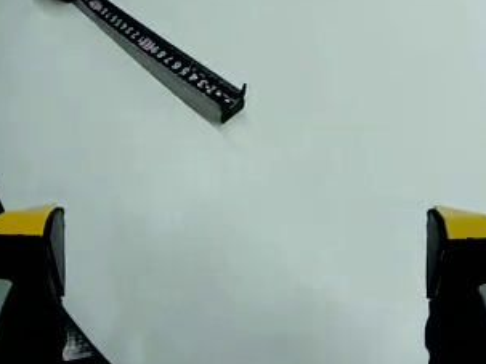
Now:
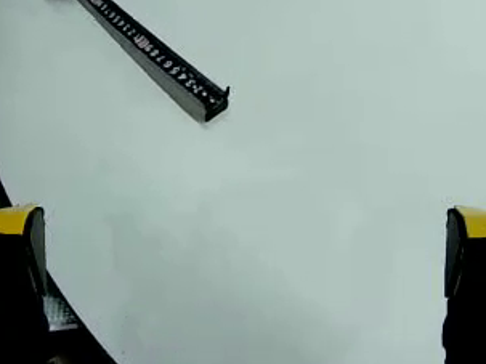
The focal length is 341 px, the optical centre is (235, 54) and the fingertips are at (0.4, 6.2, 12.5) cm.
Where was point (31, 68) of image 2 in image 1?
[29, 76]
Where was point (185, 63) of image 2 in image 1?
[195, 63]
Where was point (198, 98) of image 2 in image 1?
[212, 99]
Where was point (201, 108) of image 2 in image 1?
[215, 109]
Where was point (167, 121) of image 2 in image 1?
[179, 124]
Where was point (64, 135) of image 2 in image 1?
[68, 145]
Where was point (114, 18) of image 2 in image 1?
[116, 21]
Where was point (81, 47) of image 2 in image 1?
[81, 52]
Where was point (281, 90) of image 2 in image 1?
[296, 88]
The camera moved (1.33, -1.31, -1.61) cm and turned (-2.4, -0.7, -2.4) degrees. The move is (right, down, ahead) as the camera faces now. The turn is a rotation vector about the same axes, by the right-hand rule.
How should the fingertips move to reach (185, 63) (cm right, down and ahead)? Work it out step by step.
Match in image 1: (195, 63)
Lens distortion: small
Without the rotation = (195, 63) rotated by (2.4, 0.7, 2.4) degrees = (199, 47)
Disparity in y = 47 − 63 = -16 px
Pixels from centre = 47 − 54 = -7 px
Depth = (focal length × move down − pixels from centre × move ahead) ÷ disparity = (341 × (-1.31) − (-7) × (-1.61)) ÷ (-16) = (-446.71 − 11.27) ÷ (-16) = -457.98 ÷ (-16) = 28.6 cm
Right of the camera = (x − centre x) × depth ÷ focal length = (185 − 235) × 28.6 ÷ 341 = -4.2 cm
Down from the camera = (y − centre y) × depth ÷ focal length = (63 − 54) × 28.6 ÷ 341 = 0.8 cm
From the fingertips = (right, down, depth) − fingertips = (-4.2, 0.8, 28.6) − (0.4, 6.2, 12.5) = (-4.6, -5.4, 16.1) cm
Is that point where the fingertips would close? no
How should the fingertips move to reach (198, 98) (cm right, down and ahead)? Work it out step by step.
Match in image 1: (212, 99)
Lens distortion: small
Without the rotation = (212, 99) rotated by (2.4, 0.7, 2.4) degrees = (215, 84)
Disparity in x = 215 − 198 = 17 px
Pixels from centre = 215 − 235 = -20 px
Depth = (focal length × move right − pixels from centre × move ahead) ÷ disparity = (341 × 1.33 − (-20) × (-1.61)) ÷ 17 = (453.53 − 32.2) ÷ 17 = 421.33 ÷ 17 = 24.8 cm
Right of the camera = (x − centre x) × depth ÷ focal length = (198 − 235) × 24.8 ÷ 341 = -2.7 cm
Down from the camera = (y − centre y) × depth ÷ focal length = (98 − 54) × 24.8 ÷ 341 = 3.2 cm
From the fingertips = (right, down, depth) − fingertips = (-2.7, 3.2, 24.8) − (0.4, 6.2, 12.5) = (-3.1, -3.0, 12.3) cm
Is that point where the fingertips would close? no
